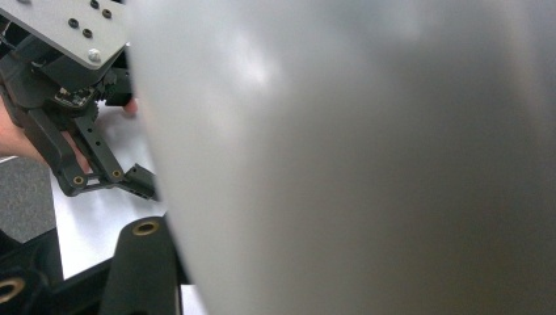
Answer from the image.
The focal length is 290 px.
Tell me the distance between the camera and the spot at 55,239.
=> 324 mm
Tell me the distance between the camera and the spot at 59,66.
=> 163 mm
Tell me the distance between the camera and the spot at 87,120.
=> 192 mm
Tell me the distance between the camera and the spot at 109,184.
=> 193 mm
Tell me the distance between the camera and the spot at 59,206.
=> 227 mm
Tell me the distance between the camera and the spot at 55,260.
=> 294 mm
